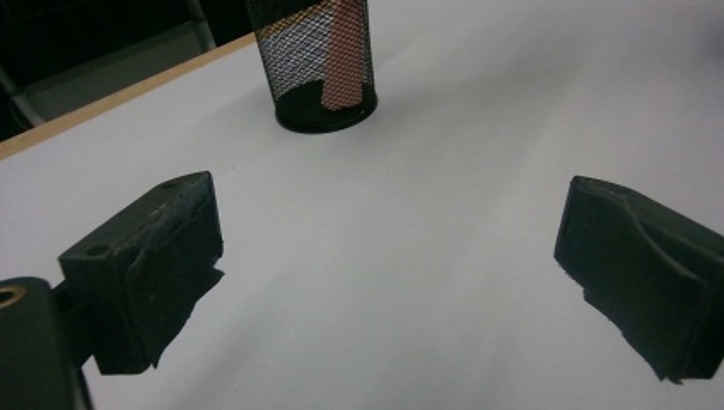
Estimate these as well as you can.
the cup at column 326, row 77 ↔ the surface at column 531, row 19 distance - 29.7 centimeters
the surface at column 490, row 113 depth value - 26.9 centimeters
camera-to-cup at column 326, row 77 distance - 25.3 centimeters
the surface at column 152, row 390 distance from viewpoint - 14.3 centimeters
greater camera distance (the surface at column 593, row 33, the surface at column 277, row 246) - the surface at column 593, row 33
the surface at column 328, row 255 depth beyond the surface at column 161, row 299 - 11.3 centimeters
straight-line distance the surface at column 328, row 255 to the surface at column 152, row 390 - 9.0 centimeters
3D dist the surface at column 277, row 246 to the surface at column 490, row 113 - 18.0 centimeters
